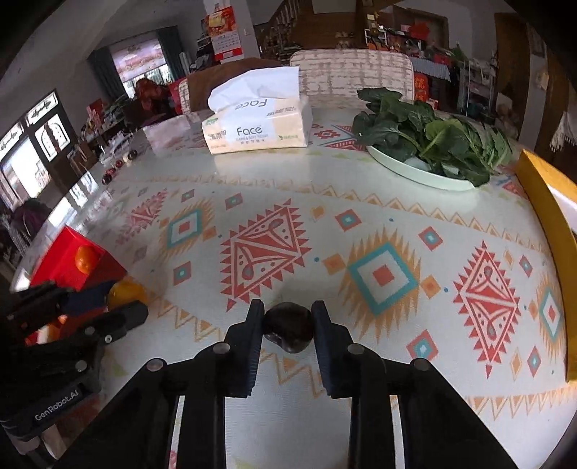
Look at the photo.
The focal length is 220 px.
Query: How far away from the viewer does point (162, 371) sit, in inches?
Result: 2.4in
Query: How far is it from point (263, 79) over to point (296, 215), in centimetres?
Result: 19.3cm
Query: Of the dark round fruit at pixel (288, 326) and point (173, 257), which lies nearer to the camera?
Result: the dark round fruit at pixel (288, 326)
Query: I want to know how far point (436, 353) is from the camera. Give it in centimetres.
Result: 9.8cm
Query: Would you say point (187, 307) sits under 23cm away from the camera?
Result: yes
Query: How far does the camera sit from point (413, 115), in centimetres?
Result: 16.6cm
